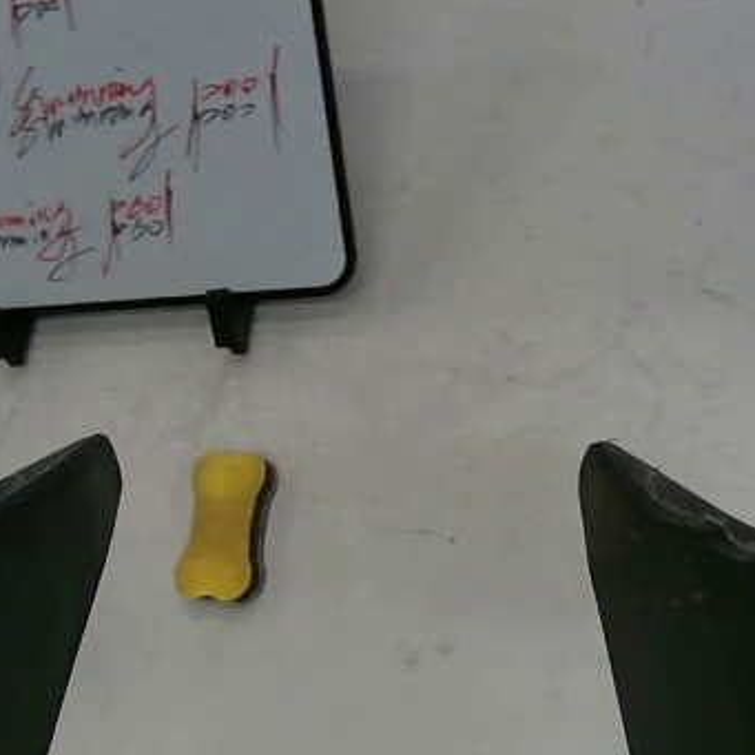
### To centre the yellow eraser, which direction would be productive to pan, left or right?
left

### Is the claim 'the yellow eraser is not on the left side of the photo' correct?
no

